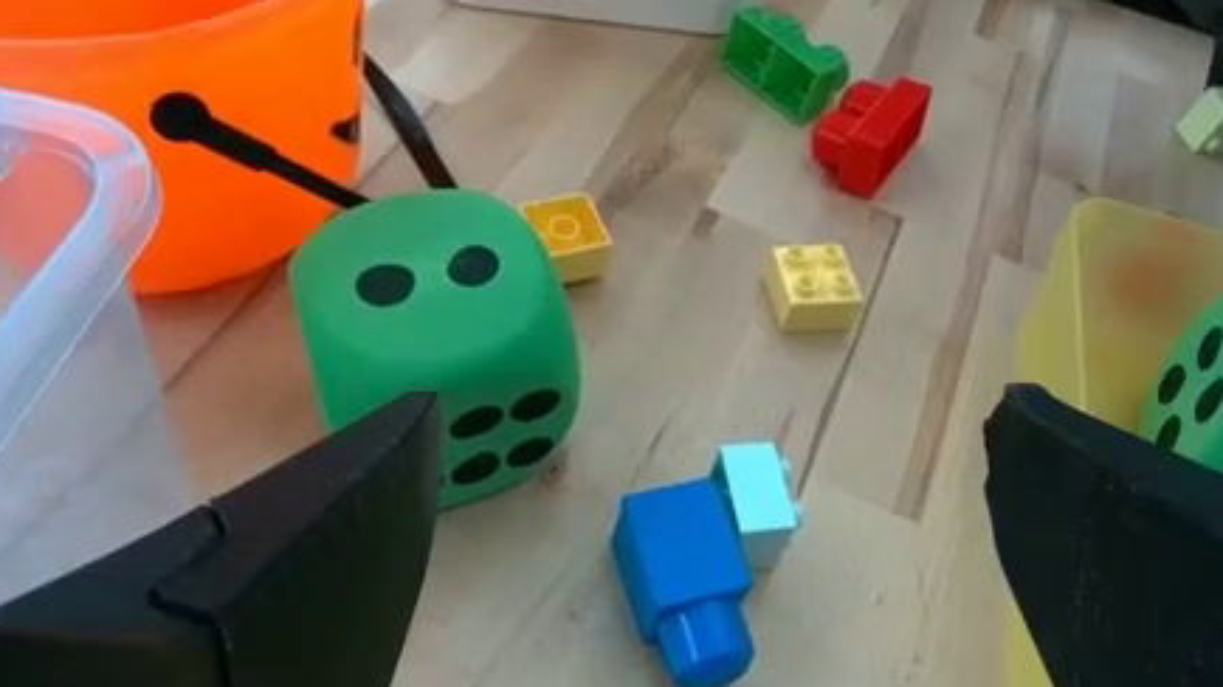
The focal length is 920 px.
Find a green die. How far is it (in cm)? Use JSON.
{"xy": [426, 285], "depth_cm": 27.8}
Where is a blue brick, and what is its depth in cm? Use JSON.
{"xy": [677, 547], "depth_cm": 28.4}
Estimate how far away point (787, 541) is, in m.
0.300
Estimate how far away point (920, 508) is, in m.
0.338
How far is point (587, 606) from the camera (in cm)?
30.0
